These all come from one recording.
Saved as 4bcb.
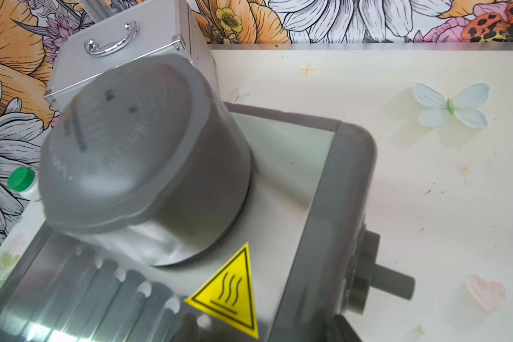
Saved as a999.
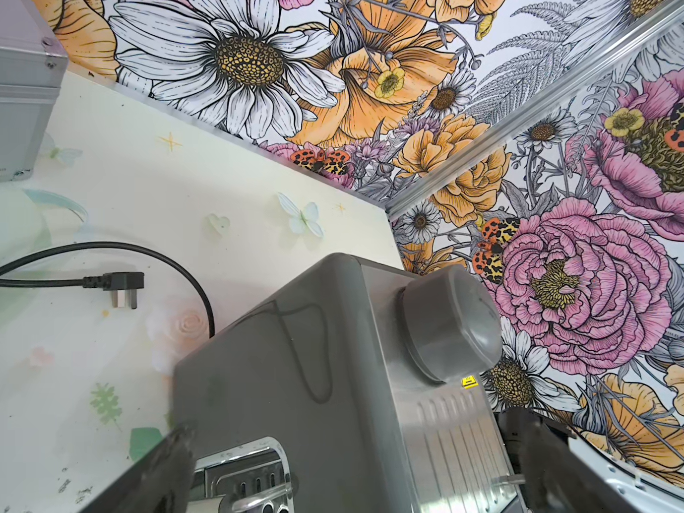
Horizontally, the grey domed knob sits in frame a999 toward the right.
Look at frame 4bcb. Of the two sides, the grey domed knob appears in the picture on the left.
